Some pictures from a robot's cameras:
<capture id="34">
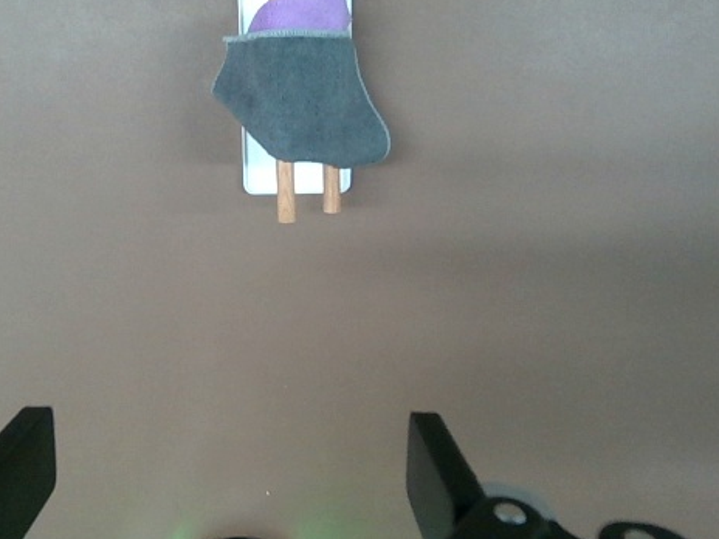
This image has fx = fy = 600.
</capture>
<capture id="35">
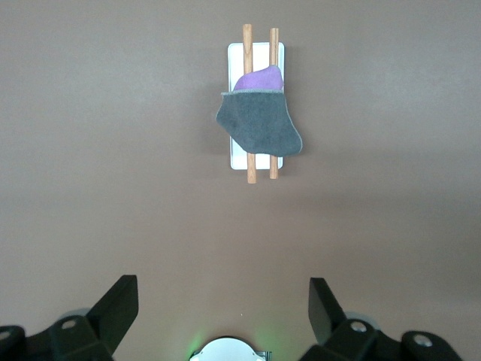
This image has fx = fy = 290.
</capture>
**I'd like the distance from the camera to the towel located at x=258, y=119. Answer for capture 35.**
45.6 centimetres

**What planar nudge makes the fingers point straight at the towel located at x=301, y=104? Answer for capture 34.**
right by 3.3 centimetres / up by 12.3 centimetres

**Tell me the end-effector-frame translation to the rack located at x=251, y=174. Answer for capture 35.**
right by 2.4 centimetres / up by 5.0 centimetres / forward by 32.2 centimetres

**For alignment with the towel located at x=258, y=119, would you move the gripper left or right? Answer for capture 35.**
right

